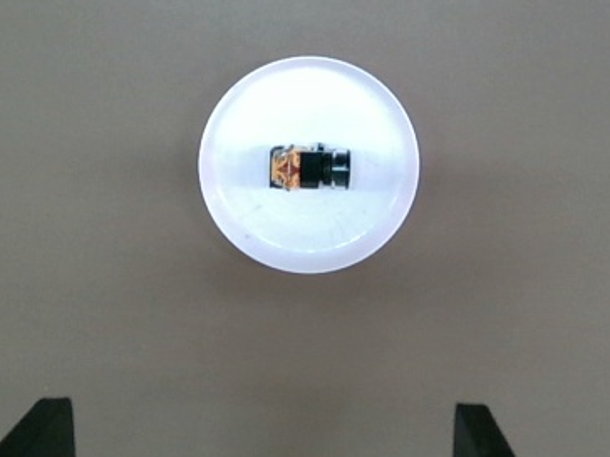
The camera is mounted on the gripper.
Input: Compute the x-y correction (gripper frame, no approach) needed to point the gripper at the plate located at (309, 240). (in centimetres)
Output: right: 1.2 centimeters, then down: 3.8 centimeters
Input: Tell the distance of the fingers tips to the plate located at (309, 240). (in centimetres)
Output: approximately 40.9 centimeters
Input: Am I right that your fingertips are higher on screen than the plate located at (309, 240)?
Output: no
